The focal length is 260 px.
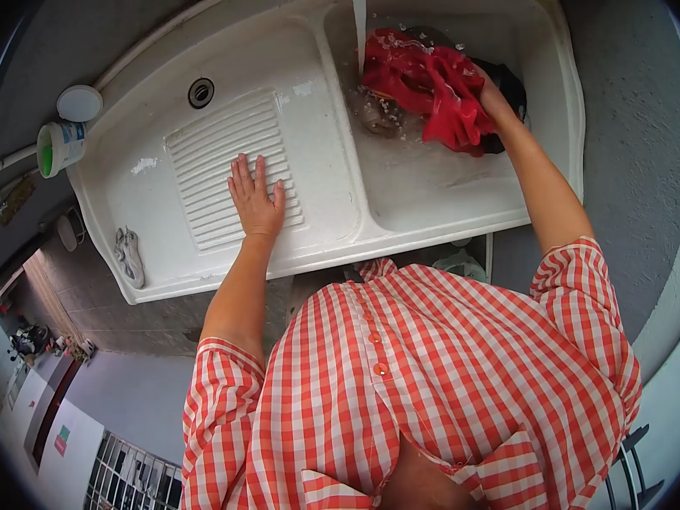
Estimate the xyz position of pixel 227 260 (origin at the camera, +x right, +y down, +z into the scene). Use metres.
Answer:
(-0.241, 0.014, 0.520)

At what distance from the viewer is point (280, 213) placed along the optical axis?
0.45 metres

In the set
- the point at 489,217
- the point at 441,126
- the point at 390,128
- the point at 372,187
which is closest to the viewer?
the point at 441,126

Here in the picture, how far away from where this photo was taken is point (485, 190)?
55.2 centimetres

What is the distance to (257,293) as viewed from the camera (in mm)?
372

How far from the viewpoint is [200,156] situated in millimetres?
445

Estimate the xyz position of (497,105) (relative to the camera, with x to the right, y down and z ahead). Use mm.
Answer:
(236, -225, 292)

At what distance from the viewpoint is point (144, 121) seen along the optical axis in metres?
0.42

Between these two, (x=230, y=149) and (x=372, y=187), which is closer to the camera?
(x=230, y=149)

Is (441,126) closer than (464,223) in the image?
Yes

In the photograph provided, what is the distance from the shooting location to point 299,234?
0.50 m

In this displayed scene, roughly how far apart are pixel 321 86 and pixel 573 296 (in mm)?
482

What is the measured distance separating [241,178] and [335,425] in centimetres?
42.3

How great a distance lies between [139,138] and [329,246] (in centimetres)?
53.1

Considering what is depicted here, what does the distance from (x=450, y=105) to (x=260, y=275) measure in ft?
1.23

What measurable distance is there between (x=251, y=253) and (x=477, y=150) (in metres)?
0.52

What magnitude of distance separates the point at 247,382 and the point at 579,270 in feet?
1.18

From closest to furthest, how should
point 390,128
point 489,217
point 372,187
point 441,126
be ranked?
point 441,126, point 489,217, point 390,128, point 372,187

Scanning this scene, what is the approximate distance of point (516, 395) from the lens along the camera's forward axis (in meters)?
0.15

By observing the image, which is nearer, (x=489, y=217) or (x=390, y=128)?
(x=489, y=217)

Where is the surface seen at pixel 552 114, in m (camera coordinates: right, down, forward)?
(0.527, -0.350, 0.412)

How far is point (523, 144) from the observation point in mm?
272

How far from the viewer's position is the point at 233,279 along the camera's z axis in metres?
0.36
